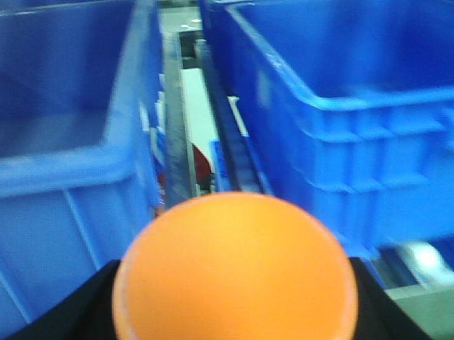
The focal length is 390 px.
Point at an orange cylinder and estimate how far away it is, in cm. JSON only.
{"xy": [234, 289], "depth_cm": 8.0}
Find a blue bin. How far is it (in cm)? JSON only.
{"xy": [70, 187], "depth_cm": 23.8}
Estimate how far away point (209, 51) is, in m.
0.986
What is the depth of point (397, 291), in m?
0.323
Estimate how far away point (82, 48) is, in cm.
61.4
